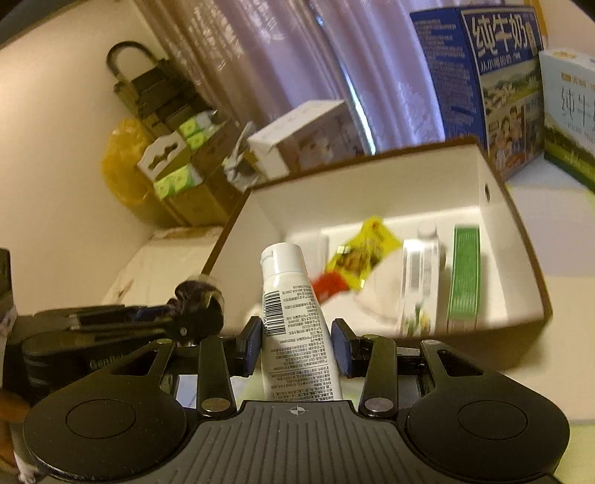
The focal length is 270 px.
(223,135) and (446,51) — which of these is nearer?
(446,51)

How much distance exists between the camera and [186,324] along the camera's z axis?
0.555ft

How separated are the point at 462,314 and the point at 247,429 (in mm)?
229

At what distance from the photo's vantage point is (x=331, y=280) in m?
0.363

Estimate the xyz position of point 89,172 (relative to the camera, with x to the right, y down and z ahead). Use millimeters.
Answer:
(-1185, -482, 1203)

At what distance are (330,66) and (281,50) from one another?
286 mm

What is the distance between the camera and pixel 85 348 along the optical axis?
9.5 centimetres

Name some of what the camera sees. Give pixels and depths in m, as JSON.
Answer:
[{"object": "white tube", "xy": [294, 317], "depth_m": 0.134}]

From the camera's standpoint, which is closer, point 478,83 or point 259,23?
point 478,83

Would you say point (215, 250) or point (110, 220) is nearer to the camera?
point (215, 250)

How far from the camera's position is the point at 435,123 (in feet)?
3.773

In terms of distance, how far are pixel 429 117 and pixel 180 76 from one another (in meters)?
1.608

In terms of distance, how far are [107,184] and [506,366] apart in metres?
1.739

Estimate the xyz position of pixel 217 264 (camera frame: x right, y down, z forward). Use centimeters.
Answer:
(-10.1, 0.9, 34.3)

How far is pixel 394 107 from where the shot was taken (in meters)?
1.182

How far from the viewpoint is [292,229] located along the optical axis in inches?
18.62

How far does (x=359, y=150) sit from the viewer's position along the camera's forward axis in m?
0.551

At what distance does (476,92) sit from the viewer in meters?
0.245
